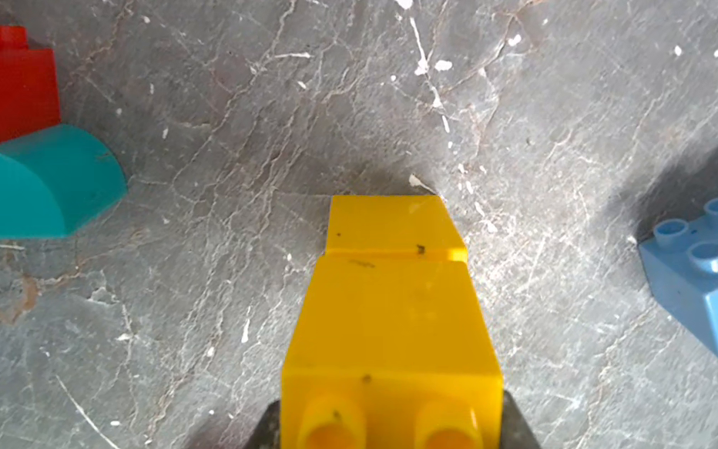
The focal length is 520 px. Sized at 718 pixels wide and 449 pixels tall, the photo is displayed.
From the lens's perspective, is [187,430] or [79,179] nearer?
[79,179]

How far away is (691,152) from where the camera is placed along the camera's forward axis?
0.15m

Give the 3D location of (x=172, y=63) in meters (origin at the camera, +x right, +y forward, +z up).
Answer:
(-0.051, 0.140, 0.042)

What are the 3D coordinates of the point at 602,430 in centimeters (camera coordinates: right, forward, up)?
(8.1, 17.9, -6.2)

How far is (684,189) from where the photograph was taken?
15.3cm

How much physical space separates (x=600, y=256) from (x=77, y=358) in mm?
162

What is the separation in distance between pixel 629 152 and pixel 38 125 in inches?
6.43

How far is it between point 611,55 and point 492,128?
0.04 m

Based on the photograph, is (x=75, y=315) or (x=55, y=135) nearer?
(x=55, y=135)

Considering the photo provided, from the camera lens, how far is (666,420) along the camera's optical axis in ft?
0.58

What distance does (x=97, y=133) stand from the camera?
0.15 meters

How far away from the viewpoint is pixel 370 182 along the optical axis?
0.15m

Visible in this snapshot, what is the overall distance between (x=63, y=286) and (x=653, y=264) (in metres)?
0.17

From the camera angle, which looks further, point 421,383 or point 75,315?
point 75,315

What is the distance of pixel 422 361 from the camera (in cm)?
7.6

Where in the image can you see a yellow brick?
(390,336)

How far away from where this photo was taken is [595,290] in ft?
0.54

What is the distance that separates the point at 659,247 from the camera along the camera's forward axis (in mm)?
150
